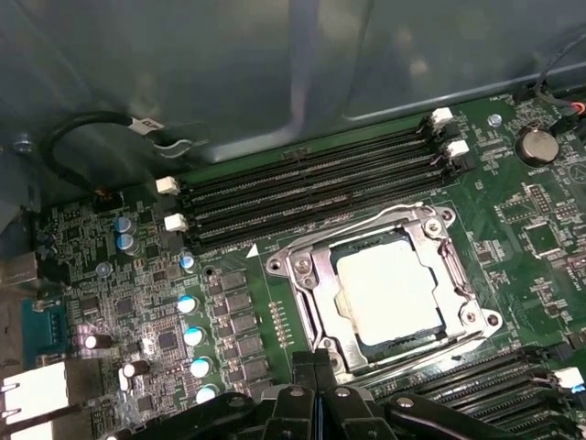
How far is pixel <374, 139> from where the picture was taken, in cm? Close to 20.0 cm.
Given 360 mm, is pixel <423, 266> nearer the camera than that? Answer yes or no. yes
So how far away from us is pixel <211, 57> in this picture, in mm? That's 134 mm.
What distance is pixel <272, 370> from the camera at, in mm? 167 mm from the camera.
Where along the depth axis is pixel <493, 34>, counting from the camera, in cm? 16.6 cm or so.
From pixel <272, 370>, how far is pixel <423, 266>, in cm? Roughly 8.7 cm in a straight line.
